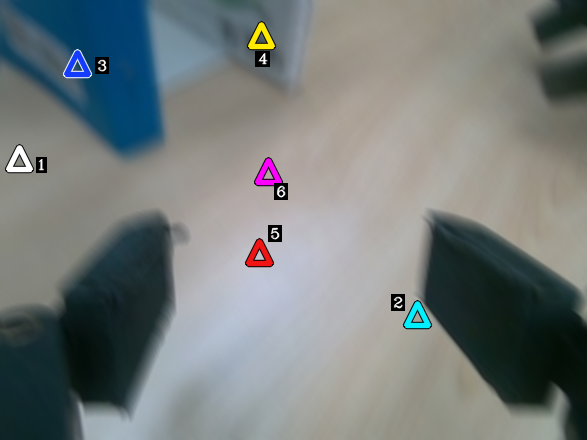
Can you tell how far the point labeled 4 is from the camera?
Somewhere near 236mm.
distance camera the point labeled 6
Looks like 210mm.
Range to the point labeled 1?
The depth is 186mm.
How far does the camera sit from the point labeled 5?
That's 181mm.
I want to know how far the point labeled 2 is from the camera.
Maybe 178mm.
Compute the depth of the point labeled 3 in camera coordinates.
The camera is 164mm from the point labeled 3.
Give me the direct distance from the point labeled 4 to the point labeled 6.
I'd say 88mm.
